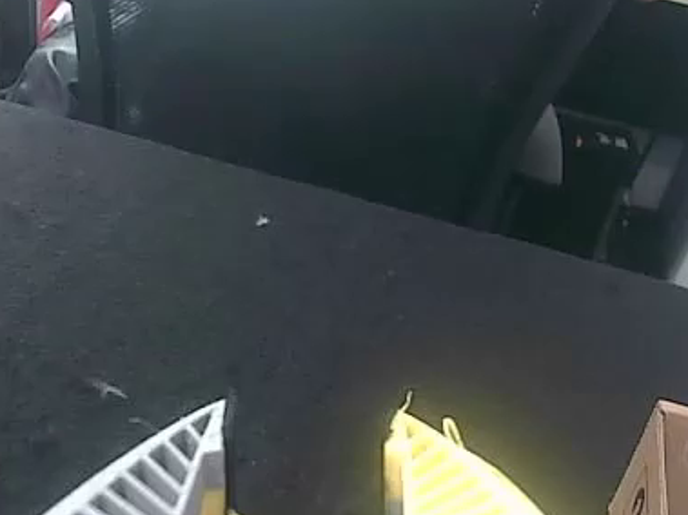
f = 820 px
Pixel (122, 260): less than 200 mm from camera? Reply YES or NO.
NO

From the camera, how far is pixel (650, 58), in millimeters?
1546 mm

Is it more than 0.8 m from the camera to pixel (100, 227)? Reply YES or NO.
NO

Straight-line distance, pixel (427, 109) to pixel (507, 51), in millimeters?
88 mm

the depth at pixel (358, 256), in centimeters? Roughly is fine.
43 cm

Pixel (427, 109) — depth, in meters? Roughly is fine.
0.77 m

